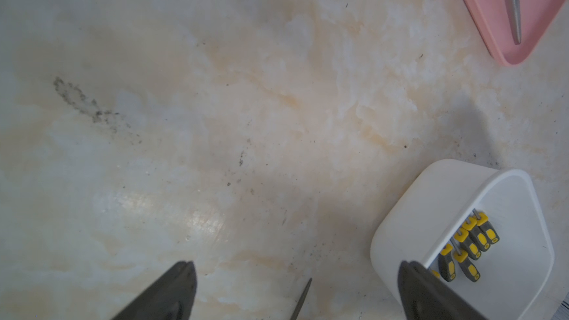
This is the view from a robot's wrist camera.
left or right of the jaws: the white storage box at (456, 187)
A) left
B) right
B
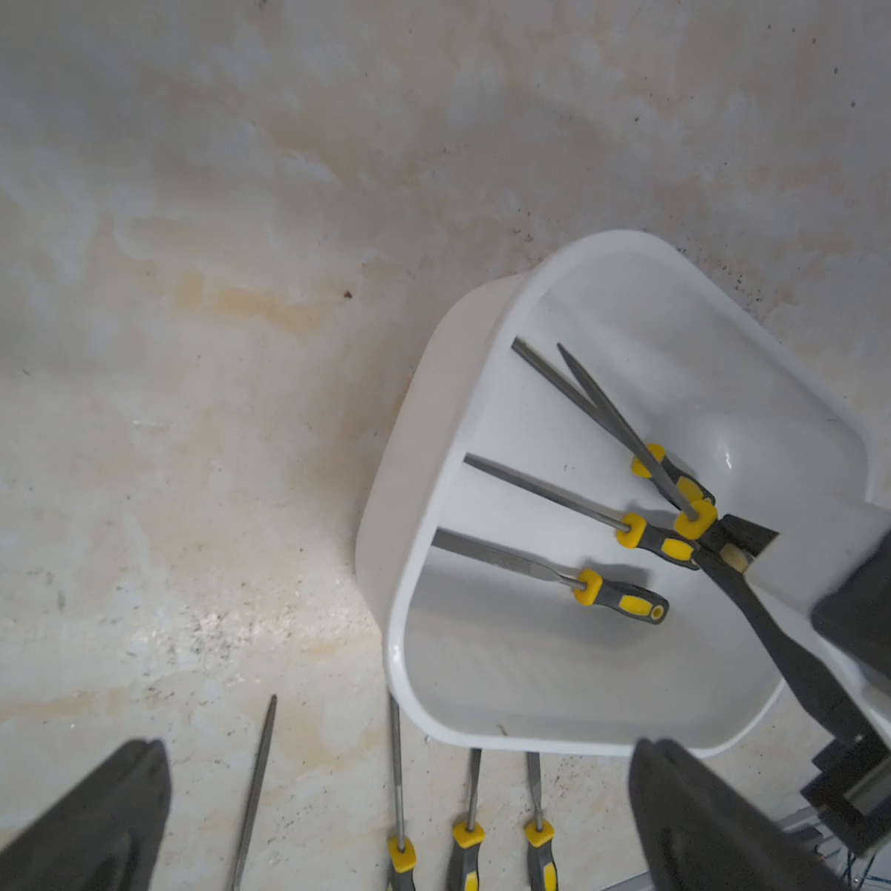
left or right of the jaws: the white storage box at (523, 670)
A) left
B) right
B
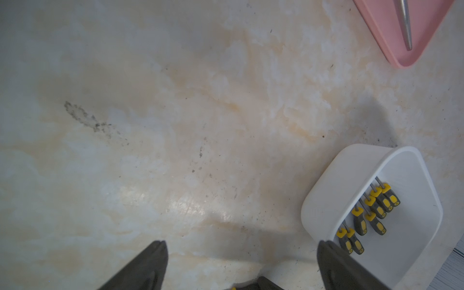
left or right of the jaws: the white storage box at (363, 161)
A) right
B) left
A
